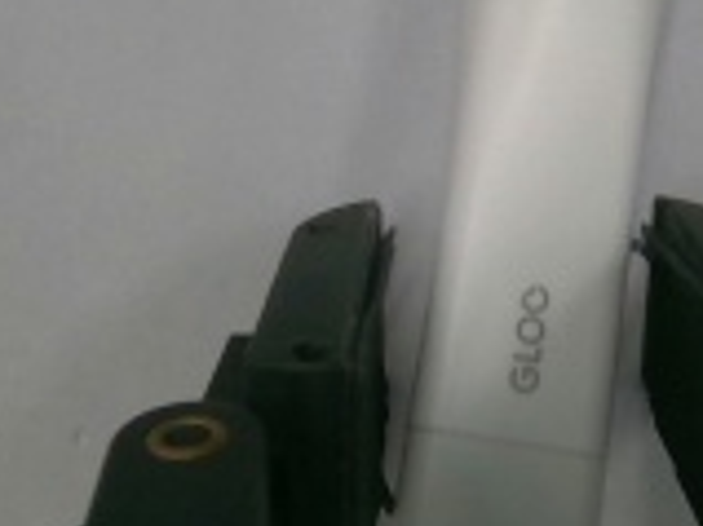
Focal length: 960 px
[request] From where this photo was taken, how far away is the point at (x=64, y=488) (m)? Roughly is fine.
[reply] about 0.11 m
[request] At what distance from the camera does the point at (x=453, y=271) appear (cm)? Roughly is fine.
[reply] about 9 cm
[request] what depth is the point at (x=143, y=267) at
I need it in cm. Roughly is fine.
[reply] about 12 cm
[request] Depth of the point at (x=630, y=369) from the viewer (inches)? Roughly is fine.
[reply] about 4 in
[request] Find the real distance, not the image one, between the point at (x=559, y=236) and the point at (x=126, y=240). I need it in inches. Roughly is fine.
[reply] about 2 in
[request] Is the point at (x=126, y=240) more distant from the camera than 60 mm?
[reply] yes
